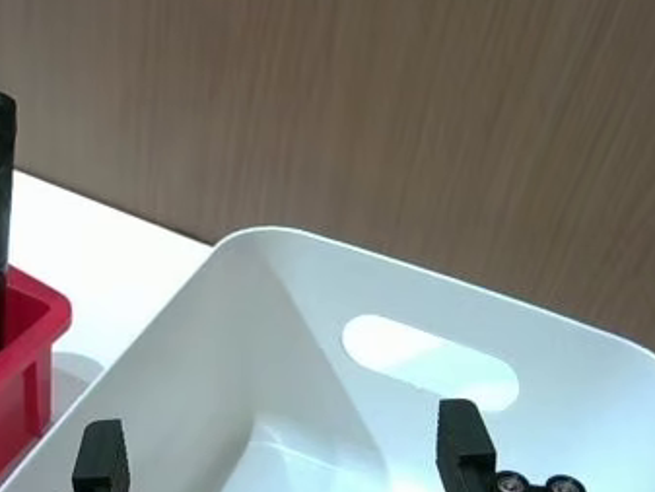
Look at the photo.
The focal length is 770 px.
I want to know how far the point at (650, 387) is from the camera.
320 millimeters
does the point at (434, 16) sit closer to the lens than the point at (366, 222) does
yes
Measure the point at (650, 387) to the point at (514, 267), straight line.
140 millimeters
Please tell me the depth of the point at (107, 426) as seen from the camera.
156 millimeters
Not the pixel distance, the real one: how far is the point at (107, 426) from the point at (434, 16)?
293 millimeters
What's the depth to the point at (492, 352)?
344 millimeters
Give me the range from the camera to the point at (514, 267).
451 millimeters
